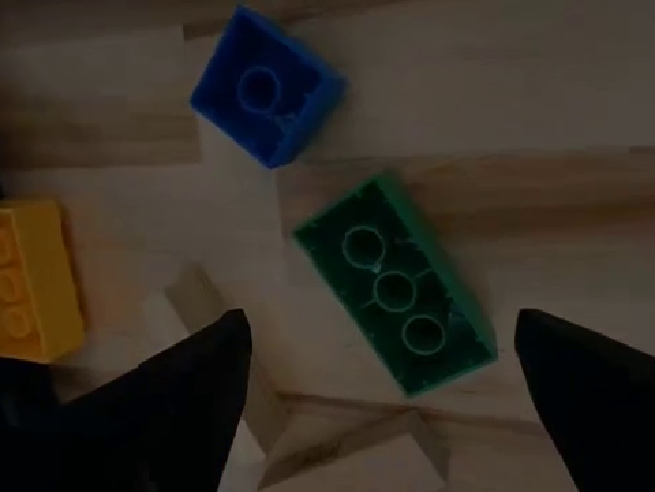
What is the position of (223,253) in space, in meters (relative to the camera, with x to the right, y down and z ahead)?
(-0.040, 0.003, 0.170)

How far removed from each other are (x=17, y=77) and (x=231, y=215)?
101 millimetres

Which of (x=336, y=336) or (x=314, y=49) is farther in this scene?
(x=336, y=336)

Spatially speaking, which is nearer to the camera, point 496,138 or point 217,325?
point 217,325

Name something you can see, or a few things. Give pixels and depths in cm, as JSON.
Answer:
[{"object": "green brick", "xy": [395, 295], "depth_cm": 13.3}, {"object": "yellow-orange brick", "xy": [19, 279], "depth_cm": 18.3}, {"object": "blue brick", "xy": [266, 84], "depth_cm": 13.0}]

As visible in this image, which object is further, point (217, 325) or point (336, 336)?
point (336, 336)

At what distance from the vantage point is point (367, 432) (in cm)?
16.9

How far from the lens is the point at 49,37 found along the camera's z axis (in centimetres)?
16.6

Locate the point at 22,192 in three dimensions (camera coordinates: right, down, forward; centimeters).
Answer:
(-12.9, -2.3, 19.1)

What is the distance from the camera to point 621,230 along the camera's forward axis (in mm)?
126

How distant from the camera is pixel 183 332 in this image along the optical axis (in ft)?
0.52

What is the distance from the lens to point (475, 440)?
0.16 meters

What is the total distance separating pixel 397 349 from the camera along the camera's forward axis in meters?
0.14

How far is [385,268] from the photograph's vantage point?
5.12 inches

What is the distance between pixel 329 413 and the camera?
0.18 metres

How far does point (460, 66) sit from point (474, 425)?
0.407 ft

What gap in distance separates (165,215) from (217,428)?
0.358ft

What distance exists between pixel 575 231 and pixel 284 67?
3.89 inches
